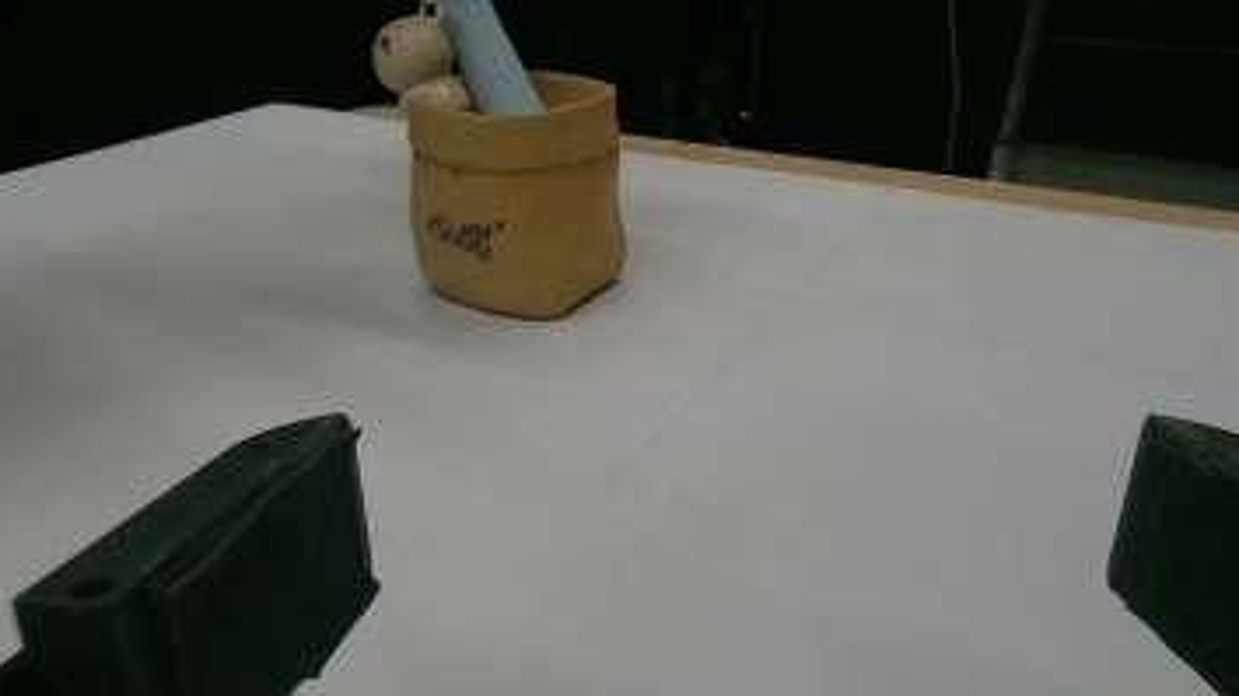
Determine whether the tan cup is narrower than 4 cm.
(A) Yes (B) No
B
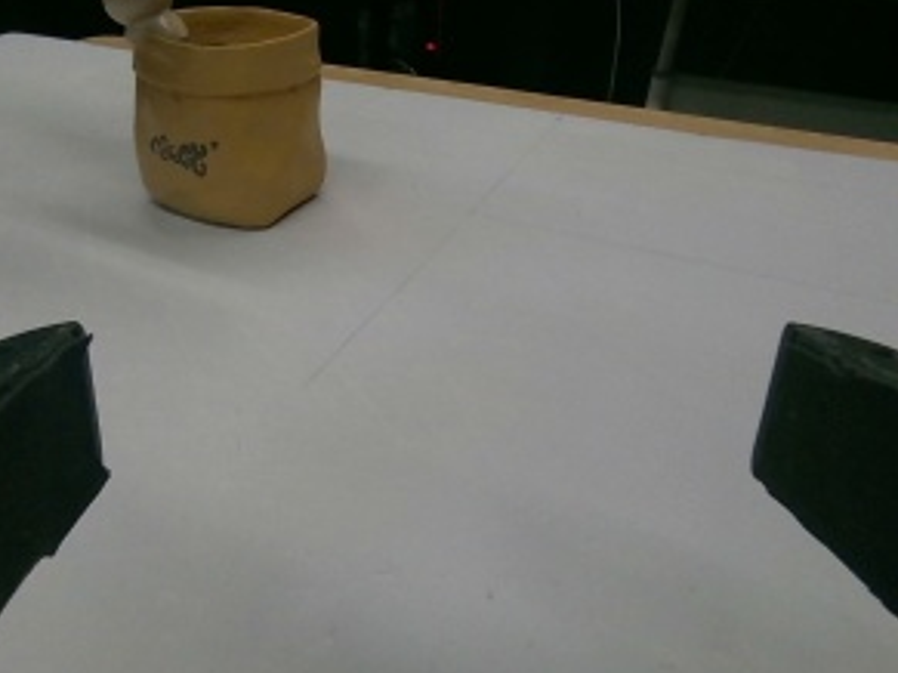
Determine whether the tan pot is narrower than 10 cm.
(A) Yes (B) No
A
